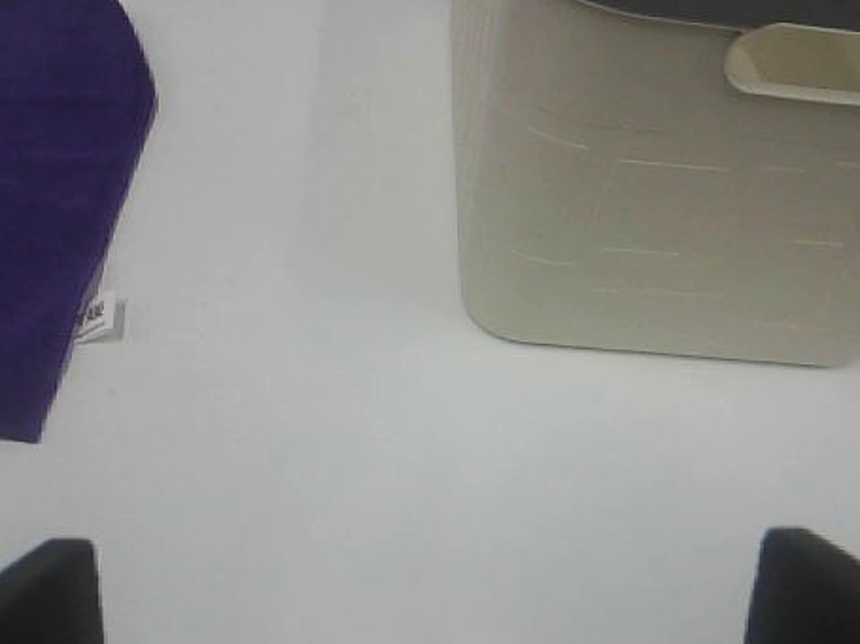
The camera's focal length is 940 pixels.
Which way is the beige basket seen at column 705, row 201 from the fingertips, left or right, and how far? 11.9 cm right.
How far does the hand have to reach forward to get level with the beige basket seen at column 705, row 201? About 27.3 cm.
